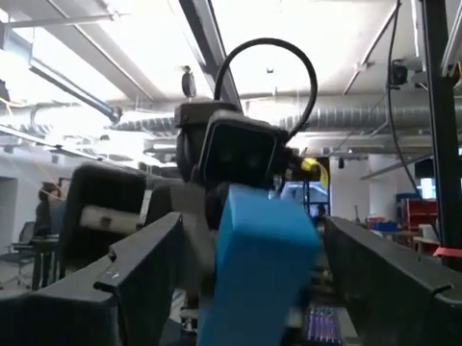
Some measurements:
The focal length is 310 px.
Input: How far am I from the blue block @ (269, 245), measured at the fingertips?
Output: About 1.2 centimetres
